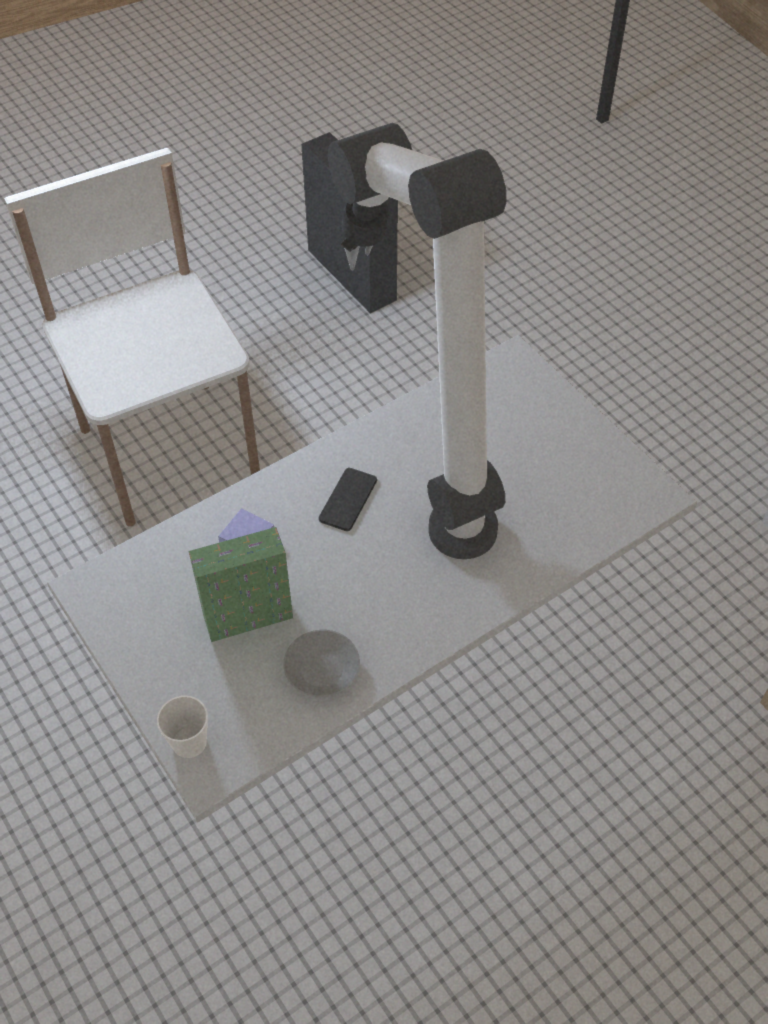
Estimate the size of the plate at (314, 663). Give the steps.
Physical span ≈ 14.1 cm
Opposite edges: (283, 663), (359, 663)
Span in pixels = 359 − 283 = 76 px
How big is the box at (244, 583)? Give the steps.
Physical span ≈ 16.4 cm
Opposite edges: (199, 596), (287, 572)
Span in pixels = √((287 − 199)² + (596 − 572)²) = 91 px
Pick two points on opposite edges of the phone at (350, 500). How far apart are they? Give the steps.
Physical span ≈ 7.0 cm
Opposite edges: (333, 491), (362, 507)
Span in pixels = √((362 − 333)² + (507 − 491)²) = 33 px
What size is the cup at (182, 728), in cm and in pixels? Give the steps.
Physical span ≈ 10.4 cm
Opposite edges: (182, 696), (182, 756)
Span in pixels = 756 − 696 = 60 px
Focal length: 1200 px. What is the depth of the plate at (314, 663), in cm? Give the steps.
Distance = focal length × physical span / span in pixels = 1200 × 14.1 / 76 = 222.6 cm
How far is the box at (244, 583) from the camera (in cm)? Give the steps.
Distance = focal length × physical span / span in pixels = 1200 × 16.4 / 91 = 216.3 cm
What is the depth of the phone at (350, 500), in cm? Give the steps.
Distance = focal length × physical span / span in pixels = 1200 × 7.0 / 33 = 254.5 cm
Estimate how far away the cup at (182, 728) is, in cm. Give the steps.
Distance = focal length × physical span / span in pixels = 1200 × 10.4 / 60 = 208.0 cm
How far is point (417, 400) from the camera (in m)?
2.640
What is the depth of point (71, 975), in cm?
262.6
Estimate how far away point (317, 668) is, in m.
2.239
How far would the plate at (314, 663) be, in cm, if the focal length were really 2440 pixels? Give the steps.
Distance = focal length × physical span / span in pixels = 2440 × 14.1 / 76 = 452.7 cm
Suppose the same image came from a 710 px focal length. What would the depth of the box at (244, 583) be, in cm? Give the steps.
Distance = focal length × physical span / span in pixels = 710 × 16.4 / 91 = 128.0 cm
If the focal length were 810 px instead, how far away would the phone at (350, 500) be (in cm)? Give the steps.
Distance = focal length × physical span / span in pixels = 810 × 7.0 / 33 = 171.8 cm
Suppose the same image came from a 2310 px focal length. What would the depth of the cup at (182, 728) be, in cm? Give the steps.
Distance = focal length × physical span / span in pixels = 2310 × 10.4 / 60 = 400.4 cm
